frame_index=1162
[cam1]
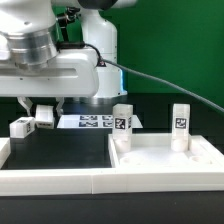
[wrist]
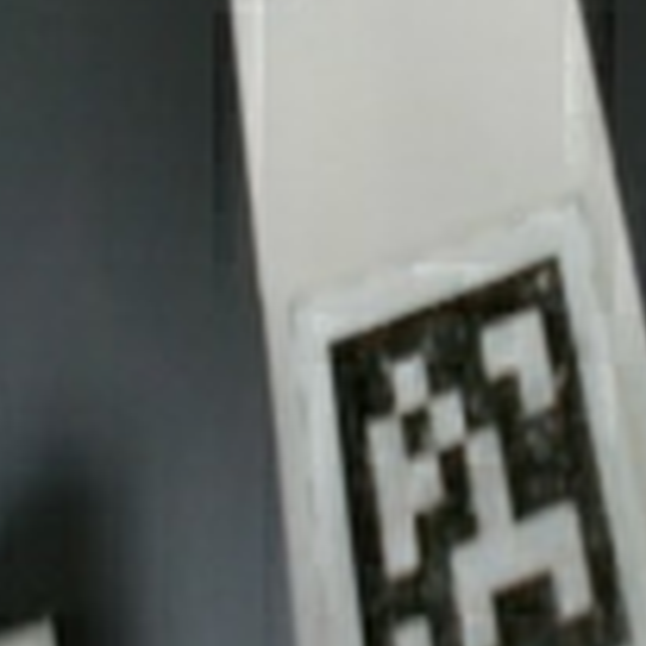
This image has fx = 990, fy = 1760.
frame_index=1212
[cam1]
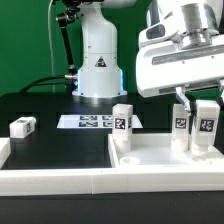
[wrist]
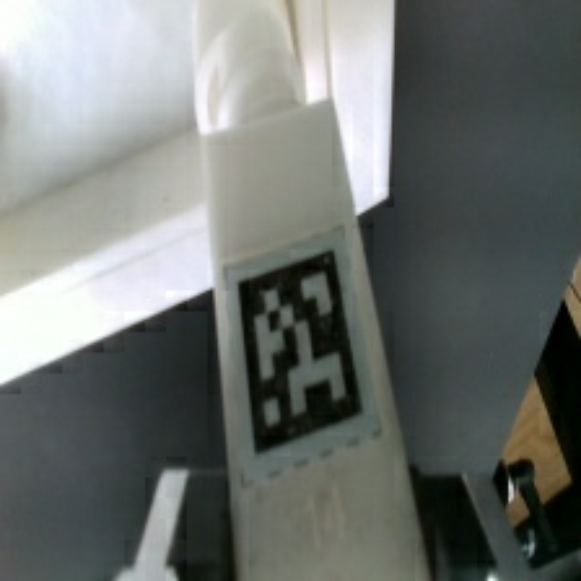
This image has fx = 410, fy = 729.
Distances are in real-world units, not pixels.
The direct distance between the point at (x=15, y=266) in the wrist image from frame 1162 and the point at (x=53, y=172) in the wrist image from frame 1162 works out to 1.0 cm.
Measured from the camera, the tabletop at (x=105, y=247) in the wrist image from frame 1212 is 15.0 cm away.
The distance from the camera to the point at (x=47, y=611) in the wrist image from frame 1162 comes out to 16.4 cm.
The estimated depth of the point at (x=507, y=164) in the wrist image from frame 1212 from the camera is 22.1 cm.
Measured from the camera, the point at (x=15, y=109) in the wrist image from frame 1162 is 16.6 cm away.
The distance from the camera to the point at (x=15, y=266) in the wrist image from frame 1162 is 16.6 cm.
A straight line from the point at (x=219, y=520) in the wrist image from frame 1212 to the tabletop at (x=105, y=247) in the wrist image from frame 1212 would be 10.0 cm long.
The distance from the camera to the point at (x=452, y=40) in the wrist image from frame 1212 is 17.6 cm.
